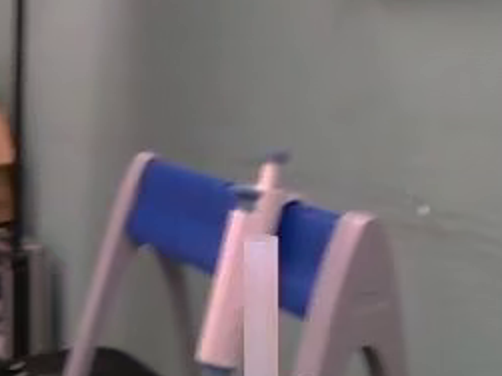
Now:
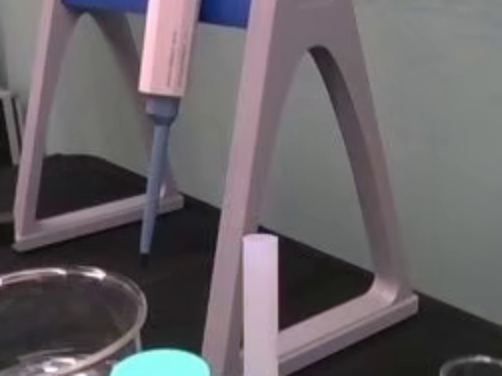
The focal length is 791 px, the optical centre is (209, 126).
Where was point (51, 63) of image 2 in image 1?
[108, 287]
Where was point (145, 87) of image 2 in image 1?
[203, 355]
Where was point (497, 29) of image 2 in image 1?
out of view
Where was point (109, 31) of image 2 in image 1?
[163, 257]
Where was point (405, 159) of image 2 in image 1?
out of view
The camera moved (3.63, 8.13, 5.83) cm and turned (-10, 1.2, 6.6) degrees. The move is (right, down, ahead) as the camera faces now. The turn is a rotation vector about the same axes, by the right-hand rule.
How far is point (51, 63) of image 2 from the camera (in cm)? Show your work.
Match in image 1: (108, 287)
Lens distortion: small
Without the rotation = (108, 287) rotated by (10, -1.2, -6.6) degrees = (104, 159)
Parallax in y = 159 − 63 = 96 px
Pixels from centre = 159 − 126 = 33 px
Depth = (focal length × move down − pixels from centre × move ahead) ÷ parallax = (791 × 8.13 − 33 × 5.83) ÷ 96 = (6430.83 − 192.39) ÷ 96 = 6238.44 ÷ 96 = 65.0 cm
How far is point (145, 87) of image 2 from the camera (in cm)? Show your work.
Match in image 1: (203, 355)
Lens distortion: small
Without the rotation = (203, 355) rotated by (10, -1.2, -6.6) degrees = (205, 212)
Parallax in y = 212 − 87 = 125 px
Pixels from centre = 212 − 126 = 86 px
Depth = (focal length × move down − pixels from centre × move ahead) ÷ parallax = (791 × 8.13 − 86 × 5.83) ÷ 125 = (6430.83 − 501.38) ÷ 125 = 5929.45 ÷ 125 = 47.4 cm
